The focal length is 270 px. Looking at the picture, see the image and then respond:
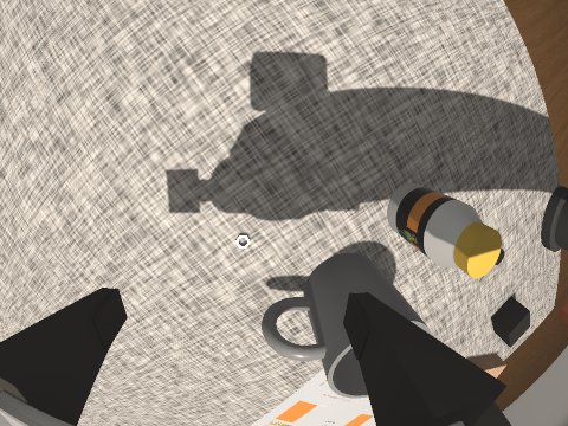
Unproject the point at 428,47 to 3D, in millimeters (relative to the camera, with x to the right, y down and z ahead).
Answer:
(121, -134, 169)

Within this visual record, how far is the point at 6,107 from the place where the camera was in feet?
0.442

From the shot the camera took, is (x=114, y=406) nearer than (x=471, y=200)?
No

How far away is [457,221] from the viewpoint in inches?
5.27

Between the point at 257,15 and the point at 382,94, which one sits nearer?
the point at 257,15

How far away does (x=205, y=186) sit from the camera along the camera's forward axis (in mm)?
182

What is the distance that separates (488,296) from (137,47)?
43.6 centimetres

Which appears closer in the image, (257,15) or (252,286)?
(257,15)

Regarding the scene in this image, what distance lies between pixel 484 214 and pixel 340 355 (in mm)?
209

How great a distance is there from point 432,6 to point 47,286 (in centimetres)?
44.9

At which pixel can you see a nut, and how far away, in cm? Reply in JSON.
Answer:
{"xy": [243, 236], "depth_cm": 19.1}

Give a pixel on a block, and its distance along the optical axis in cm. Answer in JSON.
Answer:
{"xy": [511, 321], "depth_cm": 24.0}

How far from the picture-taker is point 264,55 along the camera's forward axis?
0.161 meters

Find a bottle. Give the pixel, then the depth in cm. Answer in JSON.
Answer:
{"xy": [444, 230], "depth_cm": 13.8}

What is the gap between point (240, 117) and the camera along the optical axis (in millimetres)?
172

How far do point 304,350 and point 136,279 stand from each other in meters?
0.149

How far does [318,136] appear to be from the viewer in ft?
0.595

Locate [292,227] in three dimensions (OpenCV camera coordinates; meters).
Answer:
(0.007, 0.011, 0.199)

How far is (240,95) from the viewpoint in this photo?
16.7cm

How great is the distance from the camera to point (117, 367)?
0.743 ft

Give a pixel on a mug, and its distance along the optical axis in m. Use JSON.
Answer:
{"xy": [329, 316], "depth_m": 0.157}
